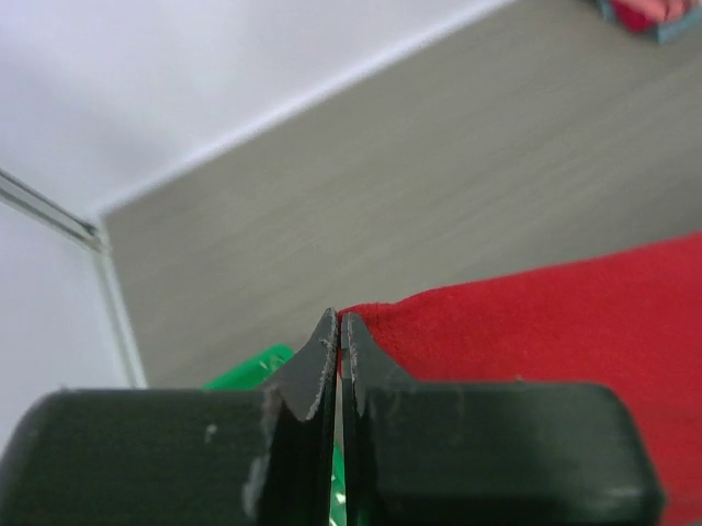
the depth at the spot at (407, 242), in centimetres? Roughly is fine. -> 60 centimetres
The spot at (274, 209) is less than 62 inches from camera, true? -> yes
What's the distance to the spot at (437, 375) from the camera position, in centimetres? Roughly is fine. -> 16 centimetres
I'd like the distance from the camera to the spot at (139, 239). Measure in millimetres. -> 670 millimetres
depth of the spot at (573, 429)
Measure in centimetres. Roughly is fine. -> 3 centimetres
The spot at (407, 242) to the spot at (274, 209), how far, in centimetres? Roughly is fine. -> 21 centimetres
